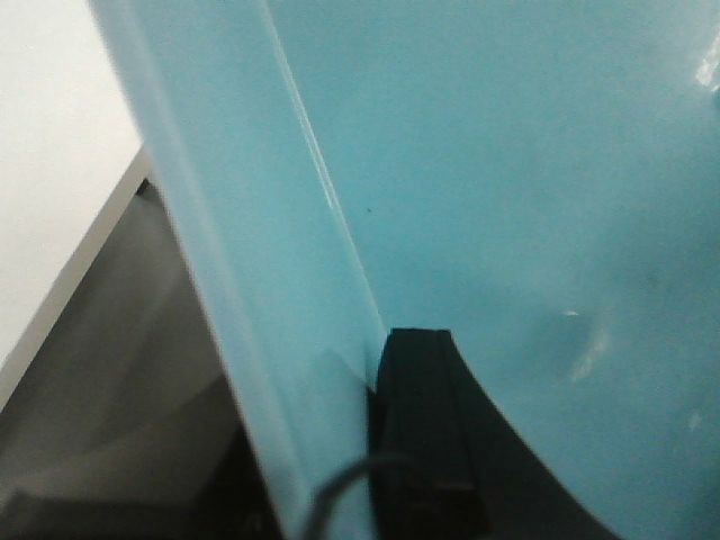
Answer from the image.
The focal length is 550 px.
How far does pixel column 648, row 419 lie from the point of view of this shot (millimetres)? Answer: approximately 160 millimetres
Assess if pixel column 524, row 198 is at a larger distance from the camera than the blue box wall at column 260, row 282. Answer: yes
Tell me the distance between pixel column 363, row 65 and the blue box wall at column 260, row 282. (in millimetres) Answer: approximately 77 millimetres
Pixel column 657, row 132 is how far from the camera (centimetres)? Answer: approximately 15.7 centimetres
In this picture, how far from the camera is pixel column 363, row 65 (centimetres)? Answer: approximately 14.9 centimetres
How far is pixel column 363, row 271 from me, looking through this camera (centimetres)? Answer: approximately 15.7 centimetres
